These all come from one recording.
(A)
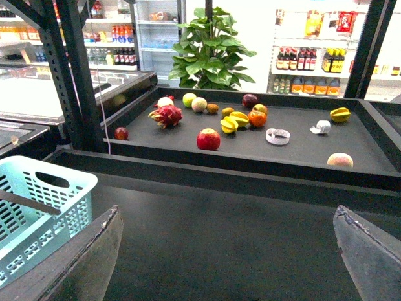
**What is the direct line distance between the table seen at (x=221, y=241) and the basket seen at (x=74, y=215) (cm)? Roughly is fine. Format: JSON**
{"value_cm": 34}

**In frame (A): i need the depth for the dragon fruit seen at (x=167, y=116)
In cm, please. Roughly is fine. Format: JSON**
{"value_cm": 122}

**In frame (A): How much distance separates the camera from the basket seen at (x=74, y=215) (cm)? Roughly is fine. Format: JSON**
{"value_cm": 54}

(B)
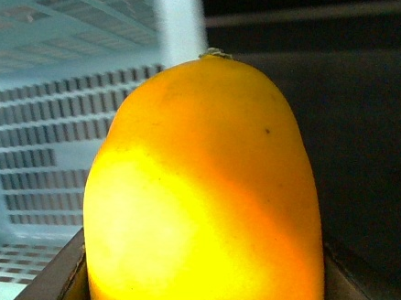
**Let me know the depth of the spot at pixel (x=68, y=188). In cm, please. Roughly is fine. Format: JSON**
{"value_cm": 39}

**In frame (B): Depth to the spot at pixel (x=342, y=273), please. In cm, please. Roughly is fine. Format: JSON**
{"value_cm": 8}

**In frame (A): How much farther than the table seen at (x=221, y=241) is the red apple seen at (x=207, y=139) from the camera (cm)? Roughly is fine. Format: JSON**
{"value_cm": 37}

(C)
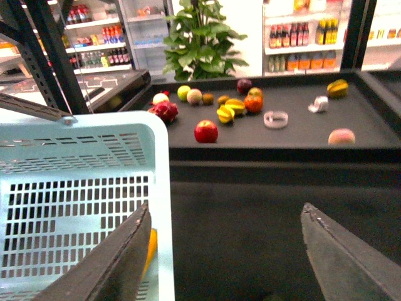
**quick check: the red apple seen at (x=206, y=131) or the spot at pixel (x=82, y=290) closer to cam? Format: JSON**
{"value": "spot at pixel (x=82, y=290)"}

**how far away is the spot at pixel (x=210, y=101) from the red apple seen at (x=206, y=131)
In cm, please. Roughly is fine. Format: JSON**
{"value_cm": 41}

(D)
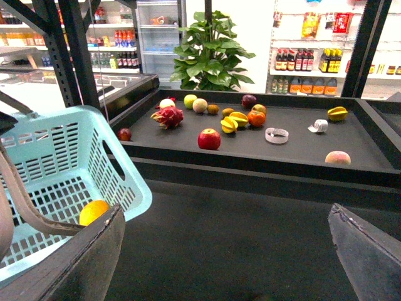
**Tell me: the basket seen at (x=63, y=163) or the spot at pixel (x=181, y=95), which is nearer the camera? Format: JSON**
{"value": "basket seen at (x=63, y=163)"}

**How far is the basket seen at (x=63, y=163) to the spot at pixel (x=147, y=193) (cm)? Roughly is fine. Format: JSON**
{"value_cm": 29}

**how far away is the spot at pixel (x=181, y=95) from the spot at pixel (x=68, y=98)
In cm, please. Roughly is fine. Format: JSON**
{"value_cm": 88}

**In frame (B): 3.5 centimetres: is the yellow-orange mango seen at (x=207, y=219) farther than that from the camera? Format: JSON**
{"value": true}

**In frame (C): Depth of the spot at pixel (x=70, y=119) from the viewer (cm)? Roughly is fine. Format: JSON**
{"value_cm": 31}

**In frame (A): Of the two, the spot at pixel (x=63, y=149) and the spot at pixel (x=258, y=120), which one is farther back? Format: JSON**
{"value": "spot at pixel (x=258, y=120)"}

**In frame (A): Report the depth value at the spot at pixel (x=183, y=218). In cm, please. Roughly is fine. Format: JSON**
{"value_cm": 71}

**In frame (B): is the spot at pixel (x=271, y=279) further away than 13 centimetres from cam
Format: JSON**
{"value": false}

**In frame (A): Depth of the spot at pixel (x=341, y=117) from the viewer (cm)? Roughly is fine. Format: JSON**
{"value_cm": 126}

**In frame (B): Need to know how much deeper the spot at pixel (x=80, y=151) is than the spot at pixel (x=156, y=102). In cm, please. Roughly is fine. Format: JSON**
{"value_cm": 30}

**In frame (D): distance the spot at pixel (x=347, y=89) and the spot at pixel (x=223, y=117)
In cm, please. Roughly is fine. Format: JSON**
{"value_cm": 88}

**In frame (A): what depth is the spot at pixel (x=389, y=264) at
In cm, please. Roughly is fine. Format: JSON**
{"value_cm": 7}

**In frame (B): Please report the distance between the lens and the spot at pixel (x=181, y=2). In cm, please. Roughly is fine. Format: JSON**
{"value_cm": 14}

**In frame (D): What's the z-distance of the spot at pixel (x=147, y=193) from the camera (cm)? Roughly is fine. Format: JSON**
{"value_cm": 42}

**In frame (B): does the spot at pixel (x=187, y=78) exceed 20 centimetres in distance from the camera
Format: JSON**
{"value": false}

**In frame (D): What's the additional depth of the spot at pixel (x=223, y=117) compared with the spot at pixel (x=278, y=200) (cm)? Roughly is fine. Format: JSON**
{"value_cm": 60}

